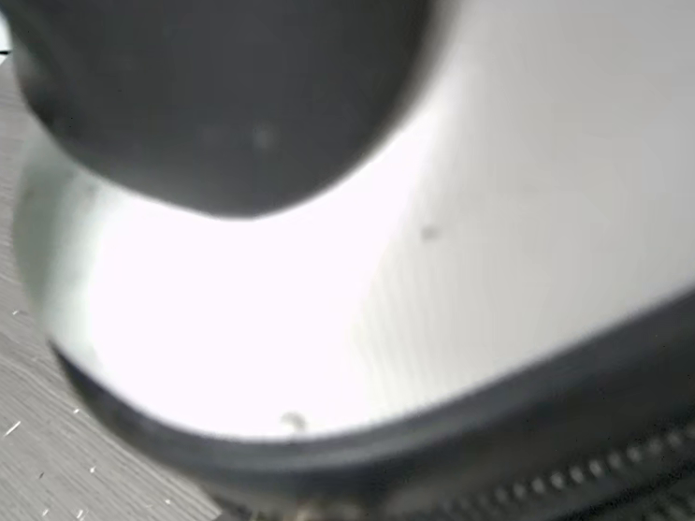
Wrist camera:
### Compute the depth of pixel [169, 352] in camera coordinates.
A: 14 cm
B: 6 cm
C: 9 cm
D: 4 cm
B

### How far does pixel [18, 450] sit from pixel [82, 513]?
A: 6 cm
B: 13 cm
A

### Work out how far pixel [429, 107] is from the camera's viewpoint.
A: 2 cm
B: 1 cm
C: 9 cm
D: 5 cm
D

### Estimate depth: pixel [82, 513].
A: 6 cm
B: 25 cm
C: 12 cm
B

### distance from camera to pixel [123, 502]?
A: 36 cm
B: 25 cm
B

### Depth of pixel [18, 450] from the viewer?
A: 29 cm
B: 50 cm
A

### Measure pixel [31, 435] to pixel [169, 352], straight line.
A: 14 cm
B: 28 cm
B

